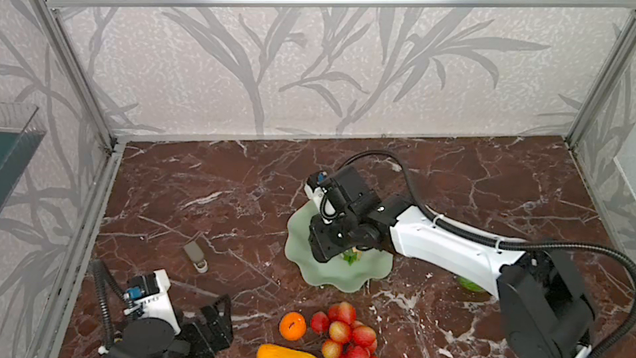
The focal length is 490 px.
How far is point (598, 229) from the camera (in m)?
1.076
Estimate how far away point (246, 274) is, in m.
1.000
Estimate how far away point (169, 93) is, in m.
1.173
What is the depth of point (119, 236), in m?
1.055
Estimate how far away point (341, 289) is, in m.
0.908
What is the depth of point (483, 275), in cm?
57.2
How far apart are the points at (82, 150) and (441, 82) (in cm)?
87.5
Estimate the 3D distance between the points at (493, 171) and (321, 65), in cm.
48.2
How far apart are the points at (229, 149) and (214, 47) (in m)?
0.258
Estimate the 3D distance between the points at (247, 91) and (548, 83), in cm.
72.0
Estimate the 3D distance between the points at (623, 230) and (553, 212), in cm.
16.5
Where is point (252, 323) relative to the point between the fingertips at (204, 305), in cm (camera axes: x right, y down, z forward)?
5.1, 7.5, 16.8
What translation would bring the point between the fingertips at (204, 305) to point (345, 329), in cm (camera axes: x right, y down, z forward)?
22.4, 5.7, 6.4
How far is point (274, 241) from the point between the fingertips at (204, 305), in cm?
30.3
